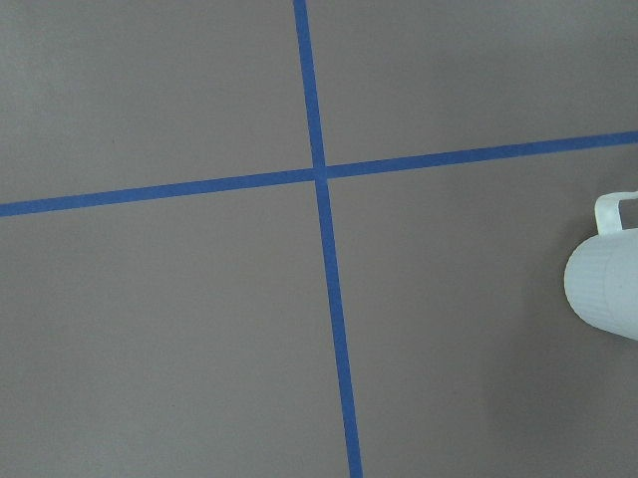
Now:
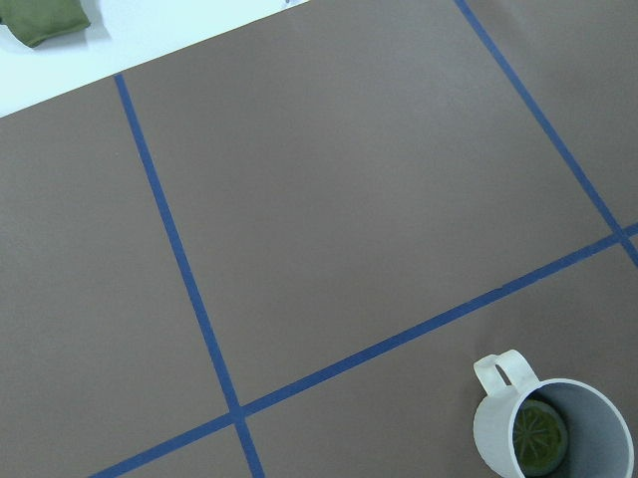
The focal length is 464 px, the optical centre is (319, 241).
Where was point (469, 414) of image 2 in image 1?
[563, 251]
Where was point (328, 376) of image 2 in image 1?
[430, 165]
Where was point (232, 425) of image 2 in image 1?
[313, 182]
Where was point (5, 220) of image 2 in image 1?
out of view
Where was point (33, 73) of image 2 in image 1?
out of view
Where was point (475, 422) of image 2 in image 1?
[571, 258]
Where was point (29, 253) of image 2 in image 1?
out of view
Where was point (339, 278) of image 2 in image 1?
[476, 61]
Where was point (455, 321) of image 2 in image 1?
[588, 150]
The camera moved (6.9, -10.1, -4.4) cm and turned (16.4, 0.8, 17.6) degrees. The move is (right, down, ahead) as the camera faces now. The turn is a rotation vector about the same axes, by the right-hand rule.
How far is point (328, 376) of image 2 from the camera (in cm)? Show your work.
Match in image 1: (430, 165)
Lens distortion: small
Corrected for the turn = (430, 165) rotated by (-16.4, -0.8, -17.6) degrees = (414, 268)
Shift in y = 268 - 376 = -108 px
Pixels from centre = 268 - 241 = 27 px
Depth = (focal length * move down - pixels from centre * move ahead) / shift = (464 * (-10.1) - 27 * (-4.4)) / (-108) = (-4686.4 - (-118.8)) / (-108) = -4567.6 / (-108) = 42.3 cm
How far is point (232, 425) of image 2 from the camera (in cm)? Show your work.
Match in image 1: (313, 182)
Lens distortion: small
Corrected for the turn = (313, 182) rotated by (-16.4, -0.8, -17.6) degrees = (309, 319)
Shift in y = 319 - 425 = -106 px
Pixels from centre = 319 - 241 = 78 px
Depth = (focal length * move down - pixels from centre * move ahead) / shift = (464 * (-10.1) - 78 * (-4.4)) / (-106) = (-4686.4 - (-343.2)) / (-106) = -4343.2 / (-106) = 41.0 cm
